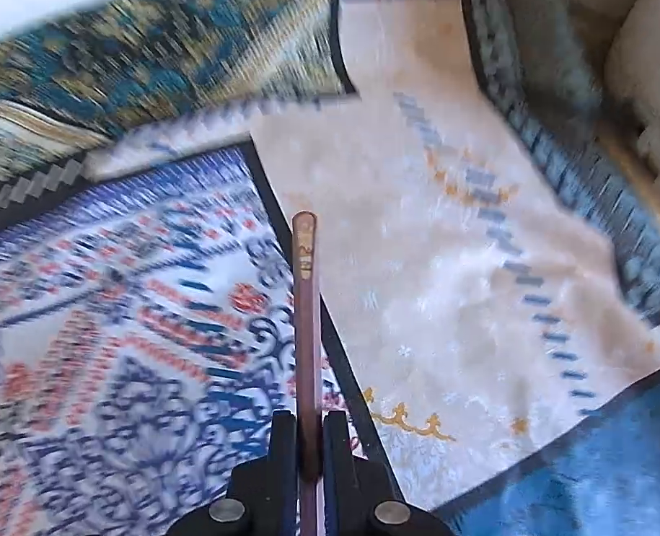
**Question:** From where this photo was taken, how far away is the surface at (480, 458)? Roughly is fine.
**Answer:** 6 in

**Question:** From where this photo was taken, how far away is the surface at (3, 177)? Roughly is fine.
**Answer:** 8 in

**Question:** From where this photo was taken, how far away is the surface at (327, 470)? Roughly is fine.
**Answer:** 4 in

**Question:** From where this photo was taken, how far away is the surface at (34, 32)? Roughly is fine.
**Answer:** 7 in

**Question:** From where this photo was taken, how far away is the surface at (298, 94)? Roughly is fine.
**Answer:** 10 in

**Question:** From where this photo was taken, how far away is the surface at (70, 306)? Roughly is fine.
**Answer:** 7 in

